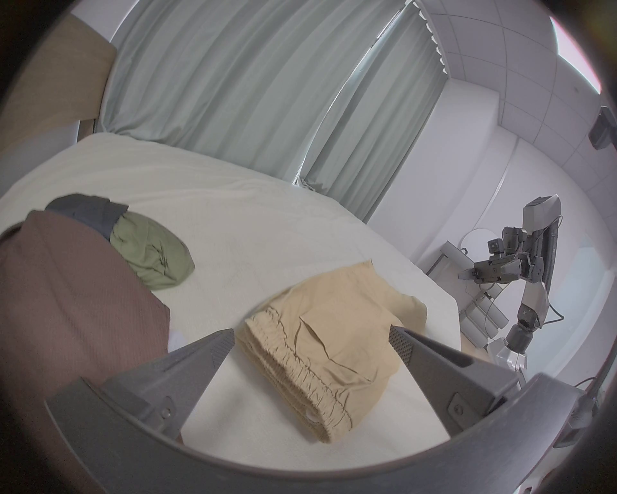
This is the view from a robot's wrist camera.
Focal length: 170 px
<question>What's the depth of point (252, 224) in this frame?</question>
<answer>414mm</answer>
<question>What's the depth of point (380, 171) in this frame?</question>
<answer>1792mm</answer>
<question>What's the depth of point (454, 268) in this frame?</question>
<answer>1927mm</answer>
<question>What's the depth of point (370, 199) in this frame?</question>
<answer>2025mm</answer>
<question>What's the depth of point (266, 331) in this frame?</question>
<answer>141mm</answer>
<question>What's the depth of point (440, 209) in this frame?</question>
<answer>1690mm</answer>
